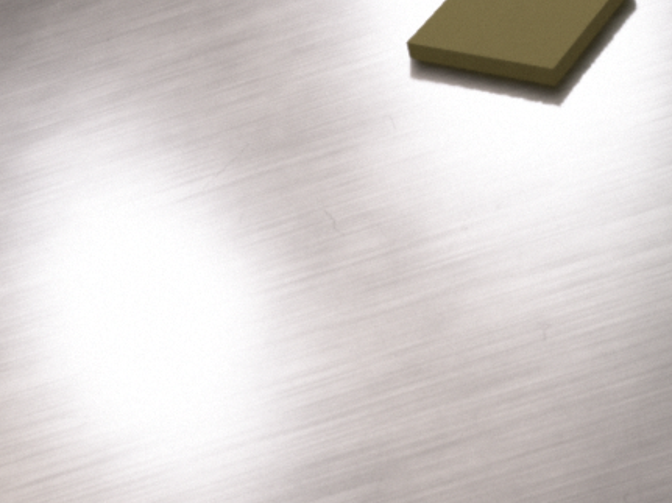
In camera coordinates, the tile at (519, 17) has a depth of 19.2 inches.
Point (28, 287) is at a depth of 17.8 inches.
In the real scene, point (498, 27) and the tile at (519, 17) are separated by 0.4 inches, point to point.
Point (440, 444) appears at a camera distance of 14.2 inches.
